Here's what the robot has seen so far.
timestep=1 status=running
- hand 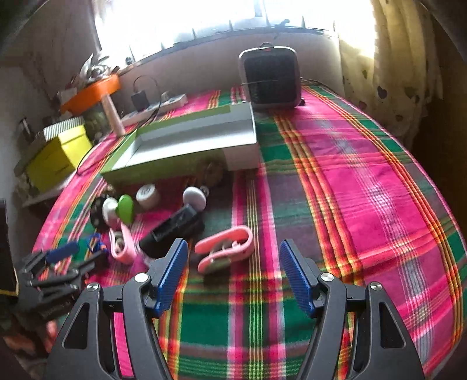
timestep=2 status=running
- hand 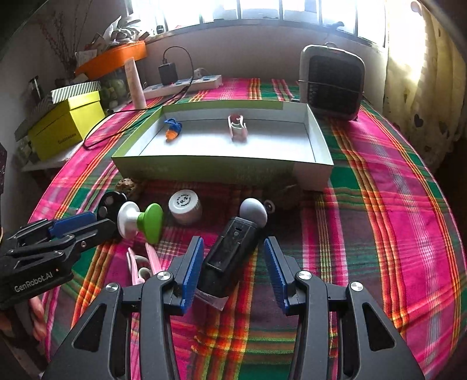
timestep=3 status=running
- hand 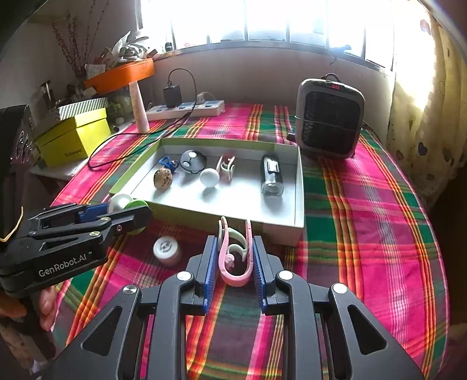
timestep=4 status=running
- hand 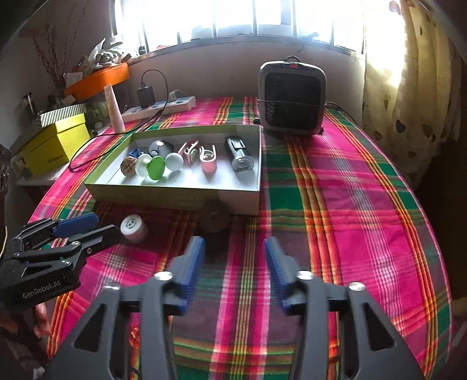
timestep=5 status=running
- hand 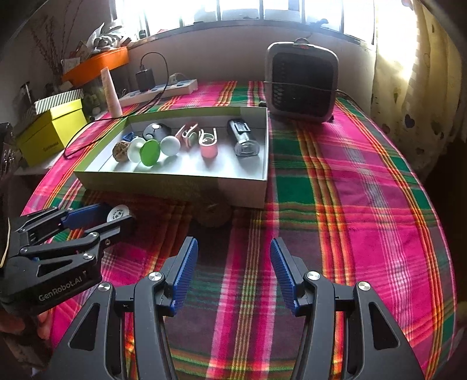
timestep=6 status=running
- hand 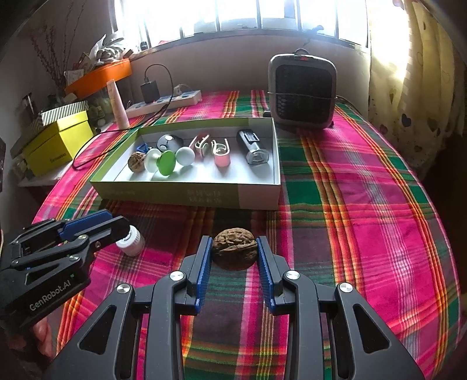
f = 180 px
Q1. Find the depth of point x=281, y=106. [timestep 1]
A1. The depth of point x=281, y=106 is 12.5 inches.

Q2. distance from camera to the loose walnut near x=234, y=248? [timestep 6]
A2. Looking through the camera, the loose walnut near x=234, y=248 is about 4.0 inches away.

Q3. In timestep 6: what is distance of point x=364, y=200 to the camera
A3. Looking through the camera, point x=364, y=200 is about 6.7 inches away.

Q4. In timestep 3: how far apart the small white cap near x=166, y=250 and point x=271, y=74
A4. The distance from the small white cap near x=166, y=250 to point x=271, y=74 is 23.7 inches.

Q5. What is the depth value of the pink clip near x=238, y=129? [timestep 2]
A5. The distance between the lens and the pink clip near x=238, y=129 is 9.0 inches.

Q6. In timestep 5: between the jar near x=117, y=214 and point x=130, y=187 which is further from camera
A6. Of the jar near x=117, y=214 and point x=130, y=187, the one farther from the camera is point x=130, y=187.

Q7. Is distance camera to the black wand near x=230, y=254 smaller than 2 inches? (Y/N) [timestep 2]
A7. N

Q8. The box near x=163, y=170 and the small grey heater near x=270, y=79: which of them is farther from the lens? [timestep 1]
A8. Ranking the box near x=163, y=170 and the small grey heater near x=270, y=79 by depth, the farther comes out as the small grey heater.

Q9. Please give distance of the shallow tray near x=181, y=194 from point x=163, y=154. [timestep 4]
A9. The distance from the shallow tray near x=181, y=194 to point x=163, y=154 is 4.7 inches.

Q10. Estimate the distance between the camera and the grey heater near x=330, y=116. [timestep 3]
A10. The z-distance from the camera to the grey heater near x=330, y=116 is 9.2 inches.

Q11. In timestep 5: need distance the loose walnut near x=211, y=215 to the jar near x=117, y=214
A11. The jar near x=117, y=214 lies at a distance from the loose walnut near x=211, y=215 of about 3.6 inches.

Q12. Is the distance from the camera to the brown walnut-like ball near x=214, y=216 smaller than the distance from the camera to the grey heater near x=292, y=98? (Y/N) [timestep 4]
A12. Y

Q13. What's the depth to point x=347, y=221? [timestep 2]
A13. The estimated depth of point x=347, y=221 from the camera is 5.6 inches.

